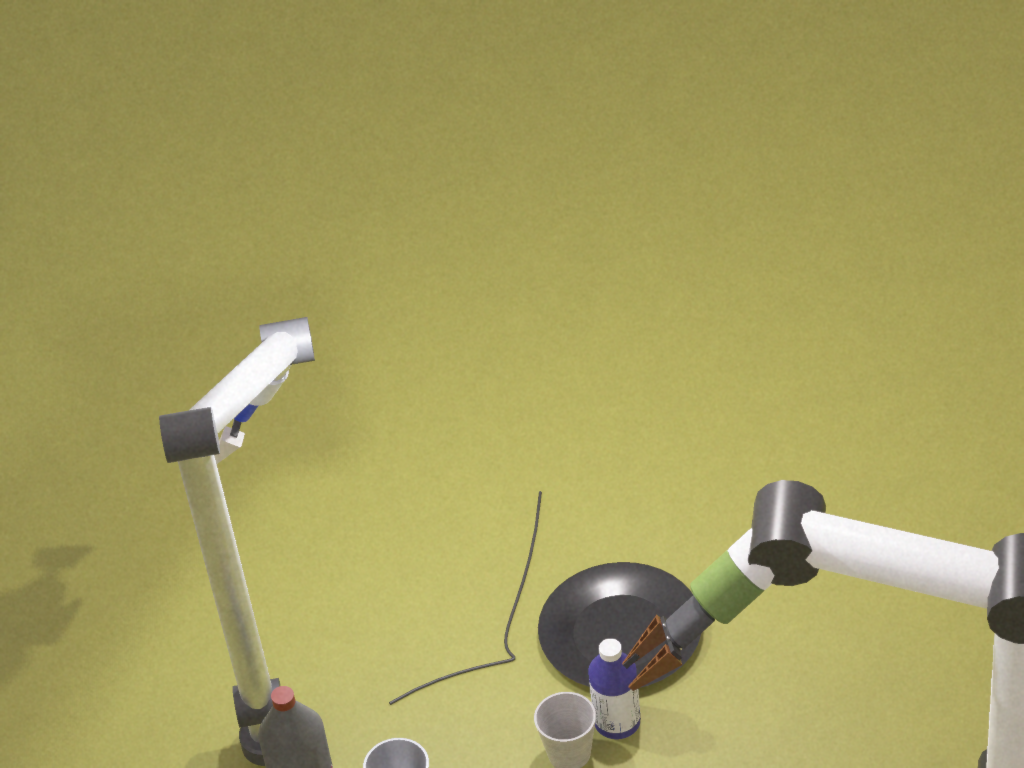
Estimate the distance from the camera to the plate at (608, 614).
4.19 m.
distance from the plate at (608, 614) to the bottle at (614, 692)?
0.25 m.
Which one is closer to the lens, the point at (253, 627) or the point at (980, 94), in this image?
The point at (253, 627).
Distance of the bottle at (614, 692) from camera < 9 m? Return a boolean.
True
